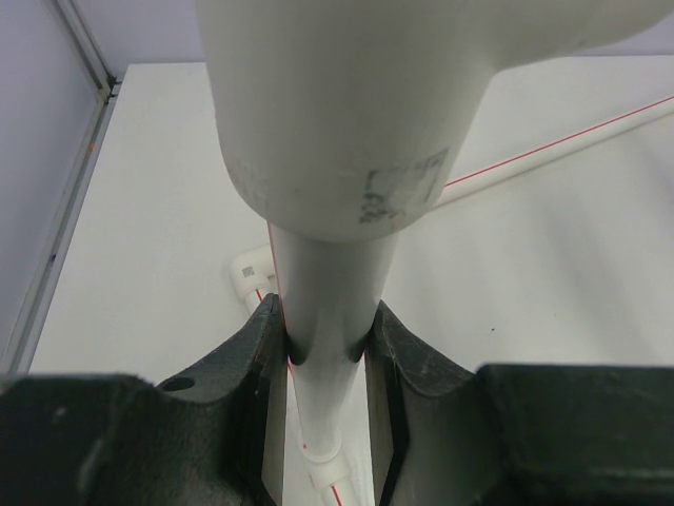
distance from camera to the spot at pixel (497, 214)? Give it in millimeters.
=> That's 490 millimeters.
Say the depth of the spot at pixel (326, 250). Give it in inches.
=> Close to 2.9 inches.
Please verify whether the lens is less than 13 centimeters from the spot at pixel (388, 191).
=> Yes.
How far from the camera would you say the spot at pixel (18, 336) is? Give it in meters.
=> 0.438 meters.
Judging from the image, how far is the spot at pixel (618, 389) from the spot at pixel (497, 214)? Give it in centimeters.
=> Somewhere around 48.9 centimeters.
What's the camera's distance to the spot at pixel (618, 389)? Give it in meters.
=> The camera is 0.034 meters from the spot at pixel (618, 389).
